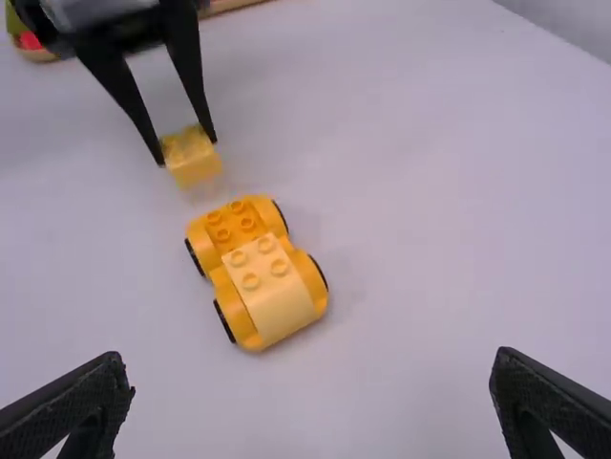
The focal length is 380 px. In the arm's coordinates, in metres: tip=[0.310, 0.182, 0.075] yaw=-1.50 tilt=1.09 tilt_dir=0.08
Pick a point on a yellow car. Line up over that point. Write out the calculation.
Yellow car: at (270, 286)
Going straight down, the gripper lands at: (316, 438)
Offset right in the picture ≈ -0.022 m
Offset up in the picture ≈ 0.064 m
Picture right, in the arm's axes = (cos(yaw), sin(yaw)) = (cos(-1.50), sin(-1.50)) = (0.071, -0.997)
Picture up, in the arm's axes = (-sin(yaw), cos(yaw)) = (0.997, 0.071)
Move = offset right * picture right + offset up * picture up = -0.022 * (0.071, -0.997) + 0.064 * (0.997, 0.071) = (0.062, 0.026) m
New position = tip + move = (0.310, 0.182) + (0.062, 0.026) = (0.372, 0.208) m
Length of the move = sqrt(0.062^2 + 0.026^2) = 0.067 m
Lined up before the move (within 0.02 m)? 0.067 >= 0.02, so no
